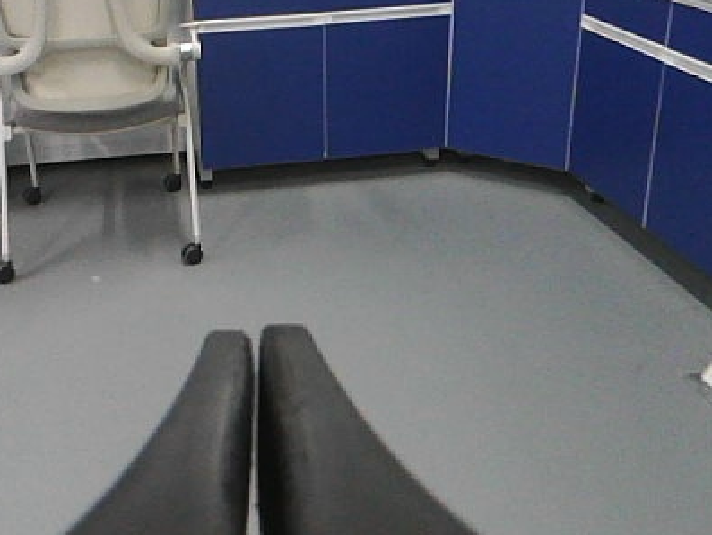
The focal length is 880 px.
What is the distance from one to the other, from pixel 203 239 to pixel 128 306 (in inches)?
15.15

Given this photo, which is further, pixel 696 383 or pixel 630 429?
pixel 696 383

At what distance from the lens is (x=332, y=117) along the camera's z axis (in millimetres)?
2640

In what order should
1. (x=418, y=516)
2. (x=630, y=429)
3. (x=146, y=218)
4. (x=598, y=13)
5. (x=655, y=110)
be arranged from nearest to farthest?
1. (x=418, y=516)
2. (x=630, y=429)
3. (x=655, y=110)
4. (x=598, y=13)
5. (x=146, y=218)

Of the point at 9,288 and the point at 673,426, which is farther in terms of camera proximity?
the point at 9,288

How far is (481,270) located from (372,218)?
0.404m

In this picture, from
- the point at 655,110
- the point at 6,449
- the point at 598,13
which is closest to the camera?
the point at 6,449

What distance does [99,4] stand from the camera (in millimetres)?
1904

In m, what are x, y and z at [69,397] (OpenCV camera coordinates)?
(-0.563, 0.257, 1.713)

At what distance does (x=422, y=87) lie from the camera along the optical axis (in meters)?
2.666

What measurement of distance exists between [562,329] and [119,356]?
953 millimetres

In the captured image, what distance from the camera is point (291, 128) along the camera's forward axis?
262.2 cm

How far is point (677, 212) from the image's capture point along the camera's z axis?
213.1 centimetres

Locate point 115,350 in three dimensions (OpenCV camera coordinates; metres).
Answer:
(-0.514, 0.181, 1.868)

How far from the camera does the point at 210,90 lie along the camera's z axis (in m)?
2.500

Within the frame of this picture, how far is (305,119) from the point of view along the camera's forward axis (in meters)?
2.620

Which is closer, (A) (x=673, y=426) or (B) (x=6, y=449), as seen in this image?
(B) (x=6, y=449)

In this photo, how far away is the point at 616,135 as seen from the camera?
2.316 meters

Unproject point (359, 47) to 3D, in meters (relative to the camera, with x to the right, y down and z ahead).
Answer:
(0.015, -0.649, 2.555)

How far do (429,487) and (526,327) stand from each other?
0.565 m

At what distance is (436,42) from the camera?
261.0 centimetres

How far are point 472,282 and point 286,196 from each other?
0.717m

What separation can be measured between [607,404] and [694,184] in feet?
1.975
